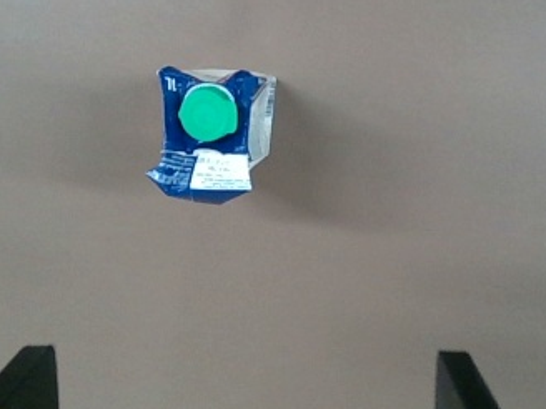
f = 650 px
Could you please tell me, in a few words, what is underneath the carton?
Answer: A plain greyish-beige surface
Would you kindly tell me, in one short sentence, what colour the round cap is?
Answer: The round cap is green.
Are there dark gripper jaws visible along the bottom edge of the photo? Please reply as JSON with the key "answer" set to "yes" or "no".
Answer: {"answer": "yes"}
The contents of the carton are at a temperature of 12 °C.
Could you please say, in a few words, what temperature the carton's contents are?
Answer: 12 °C
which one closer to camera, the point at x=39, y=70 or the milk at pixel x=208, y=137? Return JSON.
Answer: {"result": "milk at pixel x=208, y=137"}
